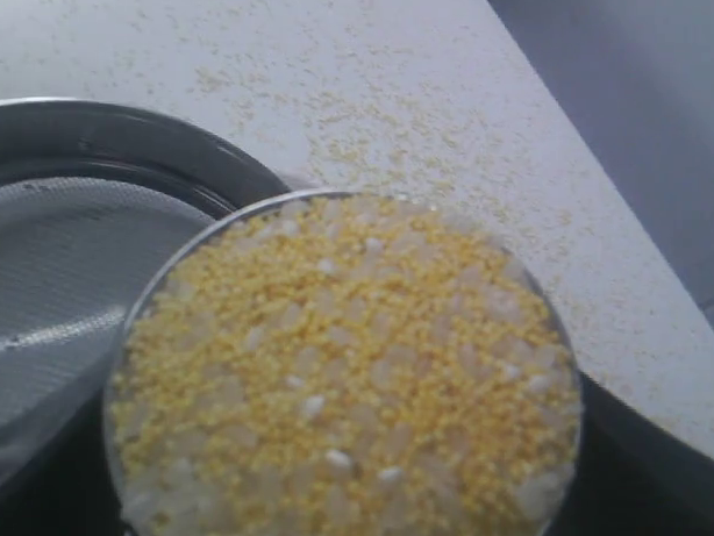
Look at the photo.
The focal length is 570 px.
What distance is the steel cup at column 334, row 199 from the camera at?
0.095 metres
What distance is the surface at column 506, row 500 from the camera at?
0.066 metres
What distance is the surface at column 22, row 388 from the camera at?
0.244 metres
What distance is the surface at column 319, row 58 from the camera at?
0.435 metres
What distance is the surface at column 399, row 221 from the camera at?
0.093 metres
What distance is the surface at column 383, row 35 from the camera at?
0.484 metres
